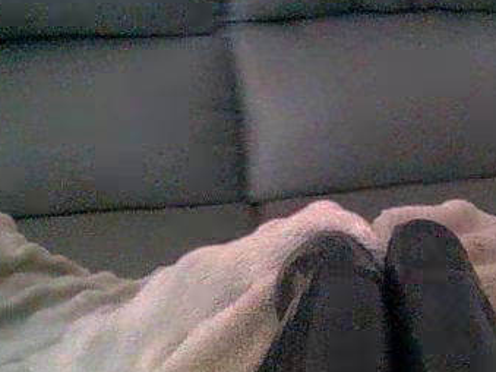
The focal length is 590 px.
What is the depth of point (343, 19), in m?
0.945
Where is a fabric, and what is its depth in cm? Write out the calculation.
Location: (419, 97)
Opposite edges: (397, 16), (413, 181)
Size in the image = √((413 − 397)² + (181 − 16)²) = 166 px
Physical size ≈ 26.7 cm
Depth = focal length × physical size ÷ size in the image = 590 × 26.7 ÷ 166 = 94.9 cm
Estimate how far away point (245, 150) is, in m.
0.935
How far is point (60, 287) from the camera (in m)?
0.184
